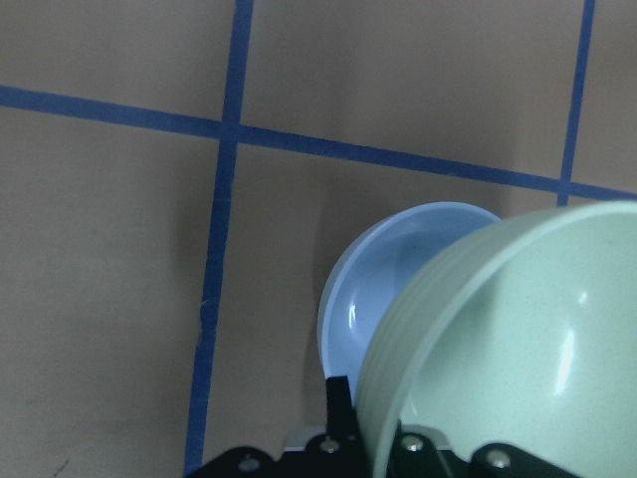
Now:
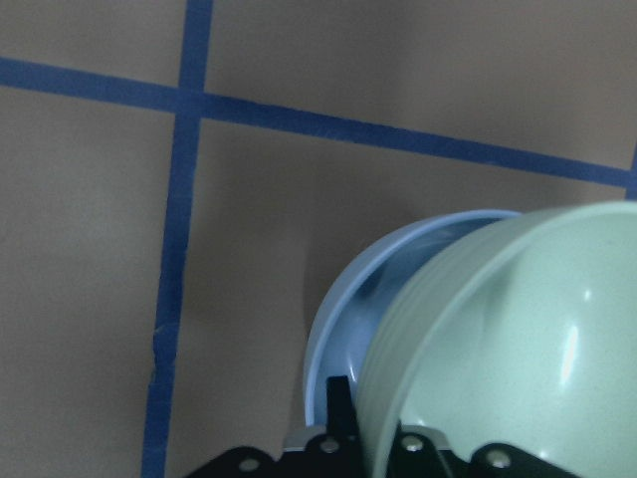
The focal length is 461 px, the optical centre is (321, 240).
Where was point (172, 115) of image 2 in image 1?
[217, 140]
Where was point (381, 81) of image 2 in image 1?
[367, 114]
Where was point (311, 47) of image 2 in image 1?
[315, 91]
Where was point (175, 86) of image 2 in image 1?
[219, 120]
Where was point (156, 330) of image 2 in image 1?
[203, 302]
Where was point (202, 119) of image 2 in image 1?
[238, 144]
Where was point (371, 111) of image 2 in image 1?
[360, 136]
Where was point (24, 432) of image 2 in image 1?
[102, 384]
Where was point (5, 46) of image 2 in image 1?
[100, 92]
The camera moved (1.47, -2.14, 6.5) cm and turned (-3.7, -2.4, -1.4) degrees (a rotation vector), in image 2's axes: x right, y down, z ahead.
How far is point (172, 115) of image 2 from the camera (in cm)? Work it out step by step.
In image 1: (217, 140)
Lens distortion: small
Corrected for the turn = (217, 140) rotated by (3.7, 2.4, 1.4) degrees = (238, 107)
Parallax in x = 238 - 172 = 66 px
Pixels from centre = 238 - 321 = -83 px
Depth = (focal length * move right - pixels from centre * move ahead) / parallax = (461 * 1.47 - (-83) * 6.5) / 66 = (677.67 - (-539.5)) / 66 = 1217.17 / 66 = 18.4 cm
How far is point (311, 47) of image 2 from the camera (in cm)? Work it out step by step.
In image 1: (315, 91)
Lens distortion: small
Corrected for the turn = (315, 91) rotated by (3.7, 2.4, 1.4) degrees = (339, 57)
Parallax in x = 339 - 311 = 28 px
Pixels from centre = 339 - 321 = 18 px
Depth = (focal length * move right - pixels from centre * move ahead) / parallax = (461 * 1.47 - 18 * 6.5) / 28 = (677.67 - 117) / 28 = 560.67 / 28 = 20.0 cm
